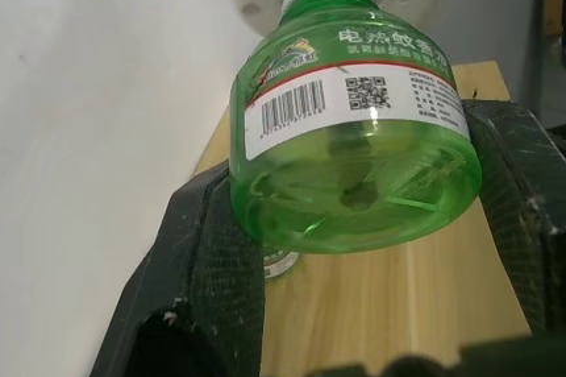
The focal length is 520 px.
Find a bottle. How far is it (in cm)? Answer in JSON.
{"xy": [354, 157], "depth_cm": 7.4}
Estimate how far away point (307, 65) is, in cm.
8.1
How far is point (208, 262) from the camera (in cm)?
7.0
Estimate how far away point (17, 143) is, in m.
0.30
